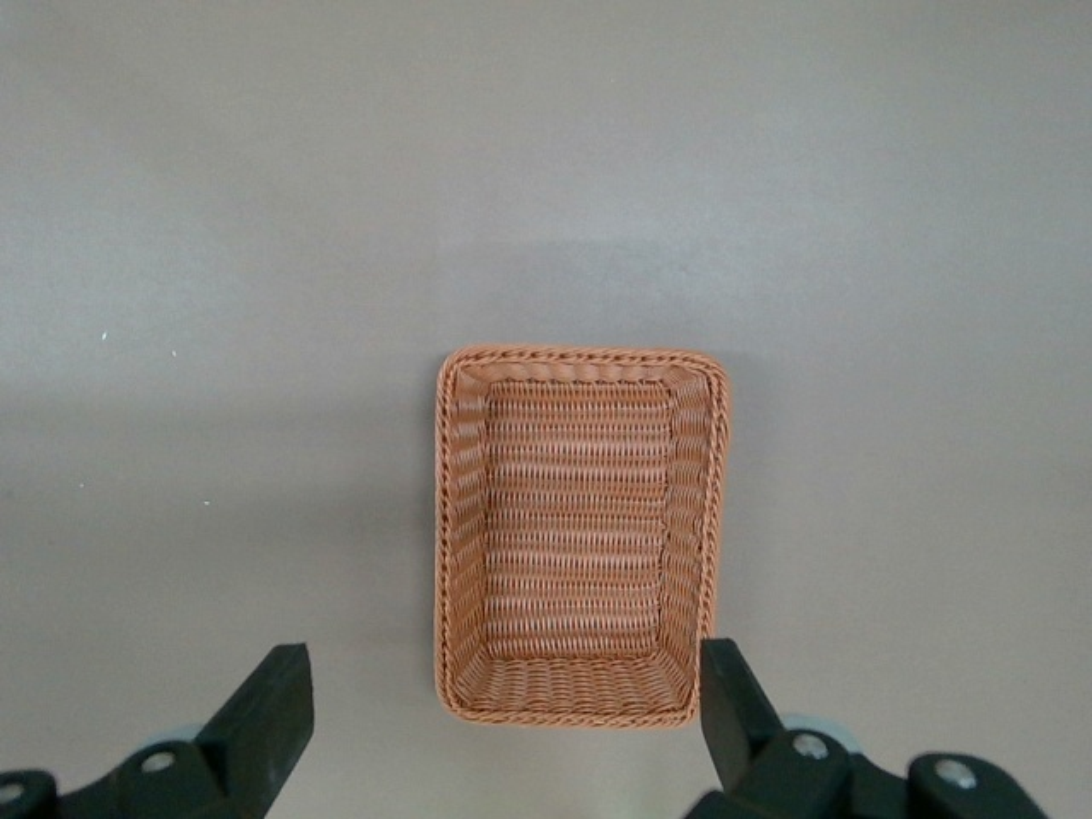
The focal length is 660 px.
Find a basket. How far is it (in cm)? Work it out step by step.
Position in the image: (582, 456)
Endpoints: (574, 724), (585, 348)
Size in pixels = √((585 − 574)² + (724 − 348)²) = 376 px
Physical size ≈ 32.2 cm
Distance from the camera = focal length × physical size / size in pixels = 660 × 32.2 / 376 = 56.5 cm
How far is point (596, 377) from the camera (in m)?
0.587
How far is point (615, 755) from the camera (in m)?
0.644
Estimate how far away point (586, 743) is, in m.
0.643
